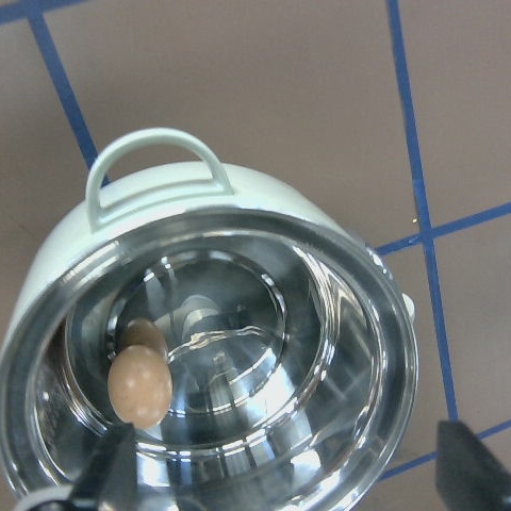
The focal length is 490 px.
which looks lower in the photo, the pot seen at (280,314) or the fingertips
the fingertips
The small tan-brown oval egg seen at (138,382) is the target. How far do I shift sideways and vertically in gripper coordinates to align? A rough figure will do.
left 8 cm and down 4 cm
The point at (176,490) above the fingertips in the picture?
no
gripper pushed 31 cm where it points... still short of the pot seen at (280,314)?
no
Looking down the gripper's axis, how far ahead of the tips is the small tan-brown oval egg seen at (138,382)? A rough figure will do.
15 cm
